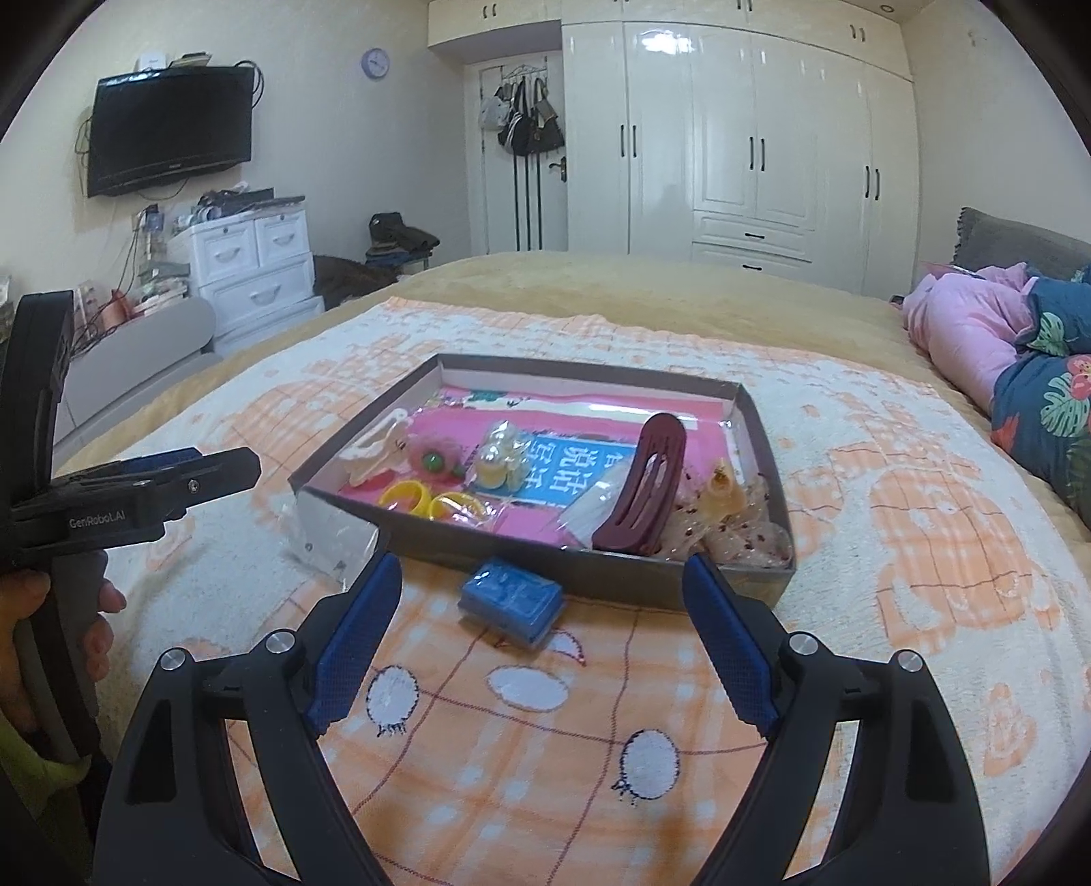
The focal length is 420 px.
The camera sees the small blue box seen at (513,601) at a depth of 7.2 inches.
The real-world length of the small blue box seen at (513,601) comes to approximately 1.8 inches.
